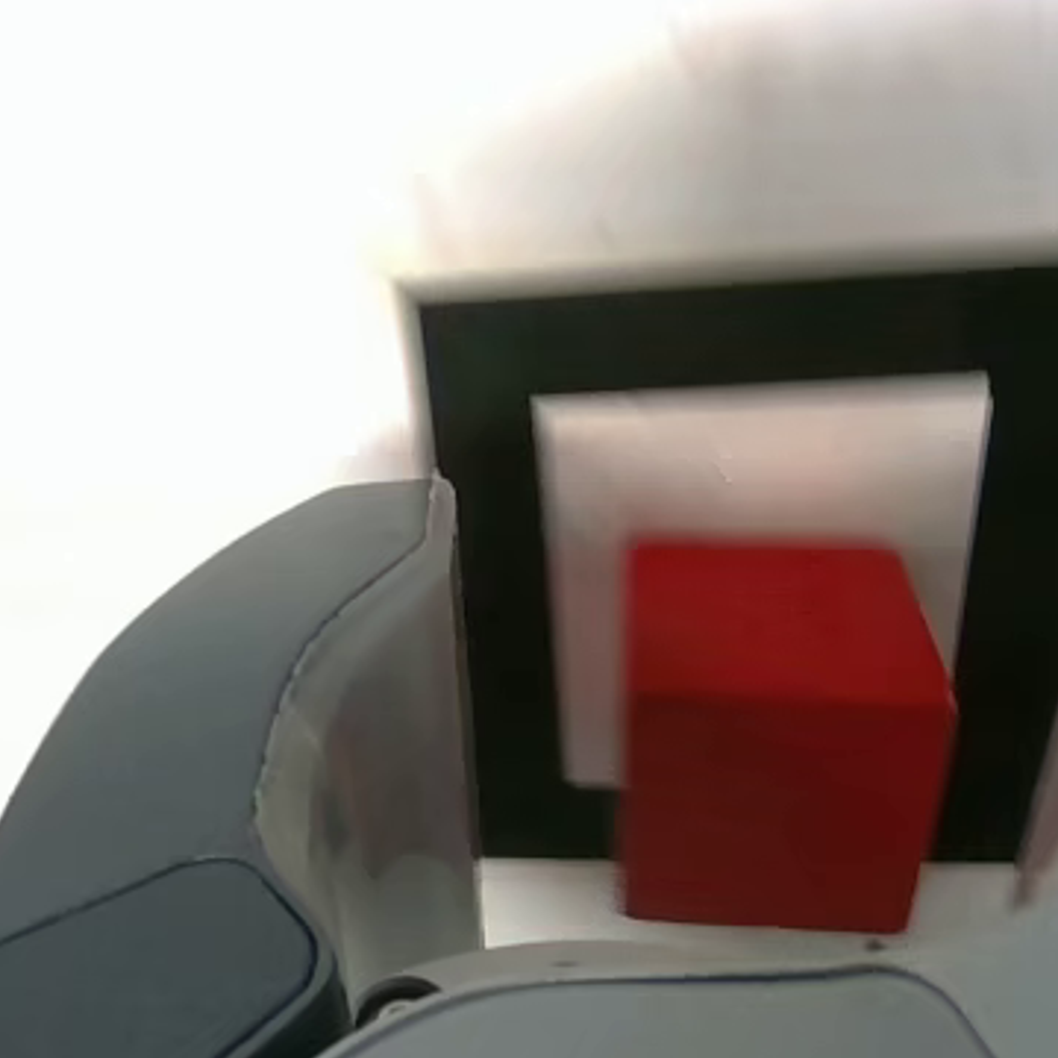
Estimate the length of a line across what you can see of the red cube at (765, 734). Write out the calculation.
Physical size ≈ 3.9 cm
Opposite edges: (624, 729), (950, 742)
Apparent size = √((950 − 624)² + (742 − 729)²) = 326 px
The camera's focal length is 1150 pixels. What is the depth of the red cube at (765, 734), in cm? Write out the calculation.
Depth = focal length × physical size / apparent size = 1150 × 3.9 / 326 = 13.8 cm
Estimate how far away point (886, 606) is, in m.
0.156
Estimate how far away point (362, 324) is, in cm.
16.3
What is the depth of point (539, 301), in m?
0.158
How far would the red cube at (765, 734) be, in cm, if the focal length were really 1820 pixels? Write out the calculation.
Depth = focal length × physical size / apparent size = 1820 × 3.9 / 326 = 21.8 cm
